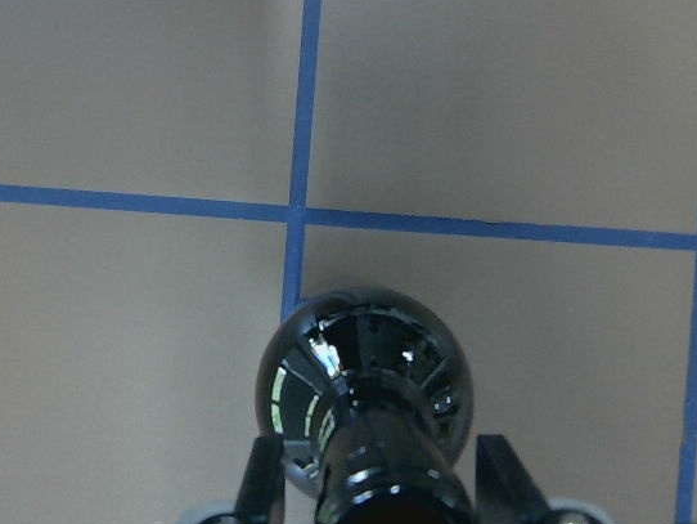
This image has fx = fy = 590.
pixel (691, 198) z distance from camera:
35.3 centimeters.
pixel (122, 350) depth estimate:
34.1 centimeters.
pixel (170, 451) / pixel (127, 180) distance:
15.8 centimeters.
depth gap pixel (145, 37) vs pixel (466, 464):
19.6 centimeters.
pixel (202, 362) camera depth:
34.3 centimeters.
depth reading for pixel (127, 180):
33.8 centimeters.
3D distance between pixel (145, 37) and pixel (466, 464):
29.9 centimeters.
